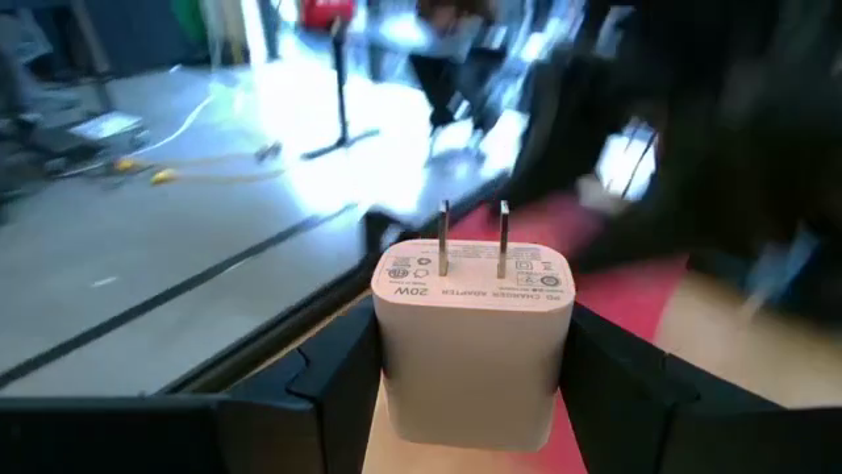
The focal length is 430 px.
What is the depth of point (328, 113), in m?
3.43
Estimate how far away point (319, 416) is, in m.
0.06
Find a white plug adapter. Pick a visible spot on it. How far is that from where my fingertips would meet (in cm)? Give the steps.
Where the fingertips would meet: at (464, 315), depth: about 11.0 cm
White plug adapter: at (471, 296), depth: about 8.5 cm
Forward = object depth - fingertip depth = 8.5 - 11.0 = -2.5 cm
Right of the fingertips: about -0.1 cm
Down from the fingertips: about -0.8 cm
Straight-line distance = sqrt(forward^2 + right^2 + down^2) = sqrt((-2.5)^2 + (-0.1)^2 + (-0.8)^2) = 2.6 cm
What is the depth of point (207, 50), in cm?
427.3
